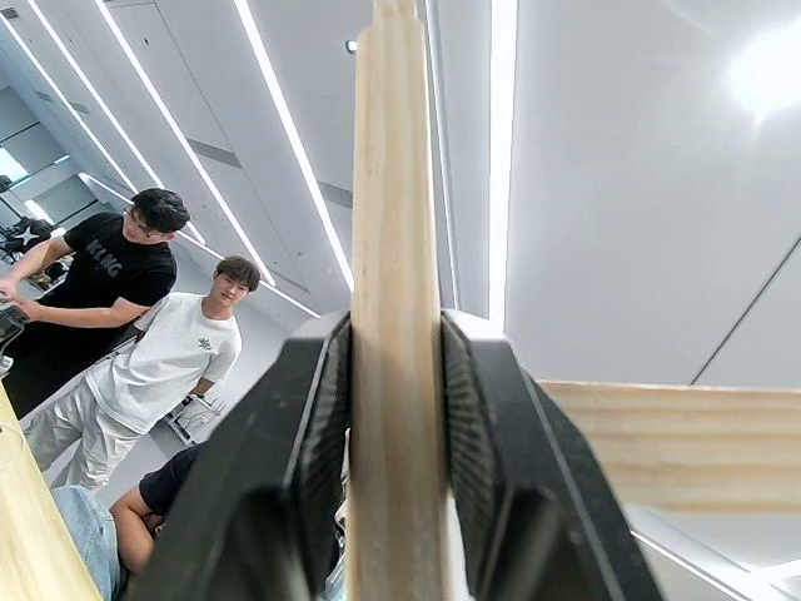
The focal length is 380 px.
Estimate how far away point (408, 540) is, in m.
0.074
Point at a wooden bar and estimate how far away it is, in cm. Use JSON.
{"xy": [396, 556], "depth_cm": 7.4}
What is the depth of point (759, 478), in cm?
9.7
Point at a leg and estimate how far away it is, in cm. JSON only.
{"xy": [56, 426], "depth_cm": 149.1}
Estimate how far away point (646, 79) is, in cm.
139.3
